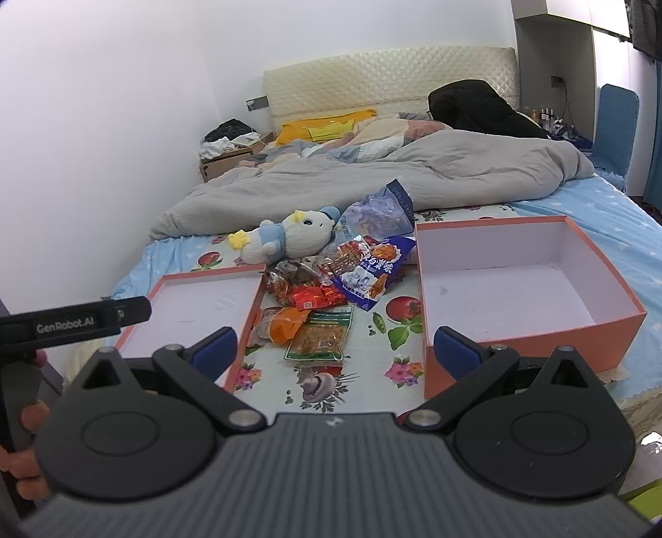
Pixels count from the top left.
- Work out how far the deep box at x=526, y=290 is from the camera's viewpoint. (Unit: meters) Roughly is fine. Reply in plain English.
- Relative to the camera, the deep box at x=526, y=290 sits at a depth of 0.51m.
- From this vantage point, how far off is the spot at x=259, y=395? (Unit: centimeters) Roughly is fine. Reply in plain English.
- The distance from the camera to the spot at x=259, y=395 is 43cm.
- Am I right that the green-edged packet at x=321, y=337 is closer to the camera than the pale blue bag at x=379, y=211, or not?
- yes
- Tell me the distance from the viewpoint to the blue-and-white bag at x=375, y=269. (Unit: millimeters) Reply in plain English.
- Along the camera's viewing axis, the blue-and-white bag at x=375, y=269 is 617mm out.
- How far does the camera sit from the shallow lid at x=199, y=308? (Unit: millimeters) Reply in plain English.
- The shallow lid at x=199, y=308 has a depth from the camera of 645mm.
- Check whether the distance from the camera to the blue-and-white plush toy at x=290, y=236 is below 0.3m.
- no
